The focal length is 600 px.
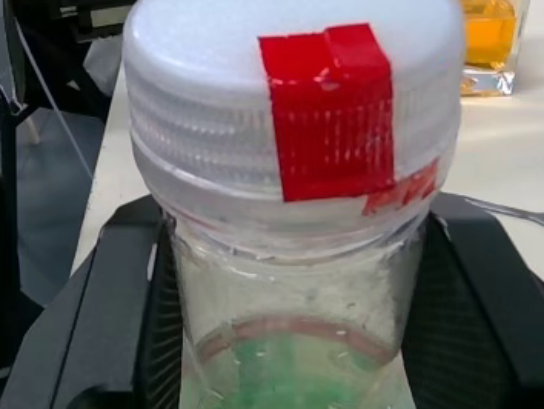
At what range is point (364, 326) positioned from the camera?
8.0 centimetres

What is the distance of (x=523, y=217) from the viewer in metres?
0.314

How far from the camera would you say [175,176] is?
6.3 centimetres

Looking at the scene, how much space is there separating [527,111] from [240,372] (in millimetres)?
350

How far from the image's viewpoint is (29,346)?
61mm

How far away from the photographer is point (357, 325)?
79mm

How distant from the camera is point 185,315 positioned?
0.084 metres

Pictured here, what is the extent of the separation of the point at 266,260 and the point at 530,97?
37.6 centimetres

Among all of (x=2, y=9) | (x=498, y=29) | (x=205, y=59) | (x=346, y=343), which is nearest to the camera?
(x=205, y=59)

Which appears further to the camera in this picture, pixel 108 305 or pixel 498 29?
pixel 498 29

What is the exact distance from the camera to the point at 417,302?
0.274ft

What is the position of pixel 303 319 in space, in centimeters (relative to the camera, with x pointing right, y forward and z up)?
(0.4, 7.7, -1.4)

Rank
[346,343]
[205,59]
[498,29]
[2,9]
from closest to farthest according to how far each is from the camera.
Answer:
[205,59] → [346,343] → [2,9] → [498,29]

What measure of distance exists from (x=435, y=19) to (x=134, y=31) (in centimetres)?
3.3

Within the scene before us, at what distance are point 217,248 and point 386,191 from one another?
0.067 feet

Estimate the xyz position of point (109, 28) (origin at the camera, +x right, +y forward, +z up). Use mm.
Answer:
(-59, 214, 65)

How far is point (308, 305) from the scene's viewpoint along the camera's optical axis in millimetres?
75

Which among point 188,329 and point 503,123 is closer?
point 188,329

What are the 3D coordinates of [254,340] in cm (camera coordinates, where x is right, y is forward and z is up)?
(-0.2, 8.2, -1.8)

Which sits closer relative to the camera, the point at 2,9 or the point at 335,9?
the point at 335,9

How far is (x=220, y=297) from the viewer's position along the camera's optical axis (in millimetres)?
77

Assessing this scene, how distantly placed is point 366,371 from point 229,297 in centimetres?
2.4

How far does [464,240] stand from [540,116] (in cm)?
34.3
